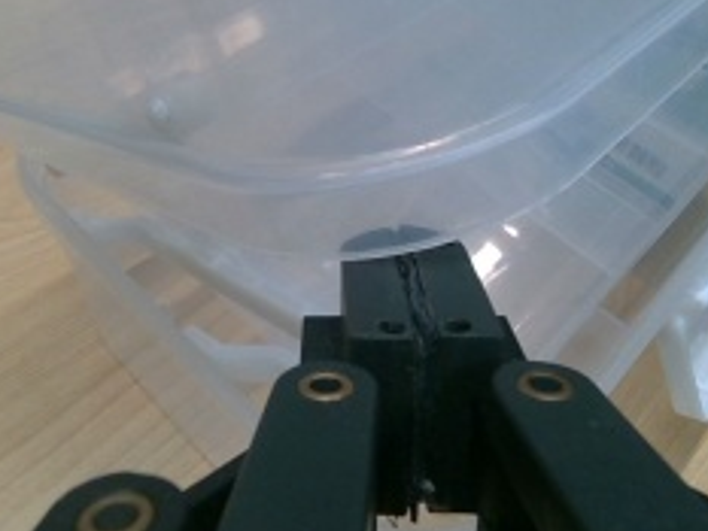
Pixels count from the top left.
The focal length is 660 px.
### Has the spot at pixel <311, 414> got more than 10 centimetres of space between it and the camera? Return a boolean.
False

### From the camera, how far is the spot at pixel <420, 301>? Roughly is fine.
9 centimetres

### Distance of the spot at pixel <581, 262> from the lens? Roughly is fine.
34 centimetres

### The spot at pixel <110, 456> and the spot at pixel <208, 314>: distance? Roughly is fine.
7 centimetres

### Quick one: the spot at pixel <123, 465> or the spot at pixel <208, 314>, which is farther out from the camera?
The spot at pixel <208, 314>

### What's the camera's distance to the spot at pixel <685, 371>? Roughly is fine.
23 centimetres

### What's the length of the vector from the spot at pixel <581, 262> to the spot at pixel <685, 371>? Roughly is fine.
12 centimetres

